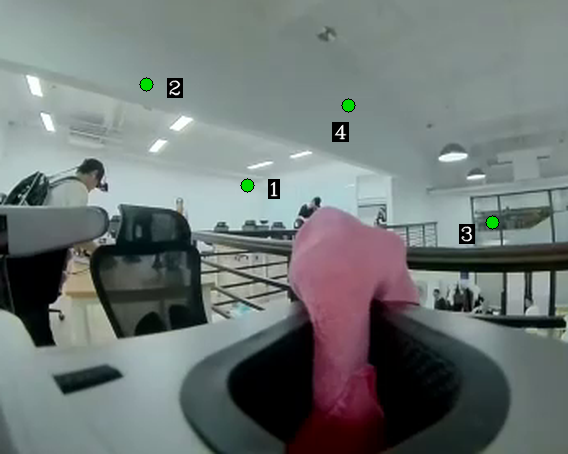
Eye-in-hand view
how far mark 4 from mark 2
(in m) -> 2.94
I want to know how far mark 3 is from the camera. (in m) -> 4.91
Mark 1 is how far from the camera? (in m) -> 6.26
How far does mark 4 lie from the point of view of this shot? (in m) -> 3.61
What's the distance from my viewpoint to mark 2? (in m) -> 2.02
